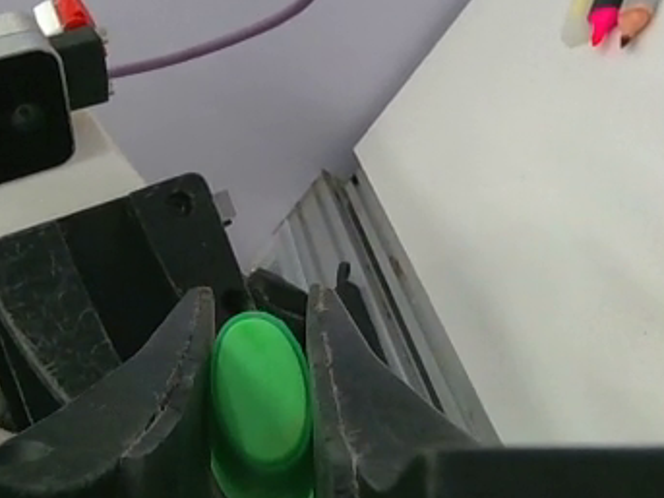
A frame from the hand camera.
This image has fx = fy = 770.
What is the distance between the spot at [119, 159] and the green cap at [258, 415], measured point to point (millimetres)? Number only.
134
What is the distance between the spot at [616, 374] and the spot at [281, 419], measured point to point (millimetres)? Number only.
336
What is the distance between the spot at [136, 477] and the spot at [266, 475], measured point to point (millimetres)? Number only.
53
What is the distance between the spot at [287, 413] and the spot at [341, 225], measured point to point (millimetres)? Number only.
610
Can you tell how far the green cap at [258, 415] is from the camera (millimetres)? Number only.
116
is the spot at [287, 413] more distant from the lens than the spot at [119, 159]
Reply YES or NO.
NO
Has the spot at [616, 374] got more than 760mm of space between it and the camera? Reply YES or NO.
NO
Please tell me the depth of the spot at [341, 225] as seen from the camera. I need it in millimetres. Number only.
724
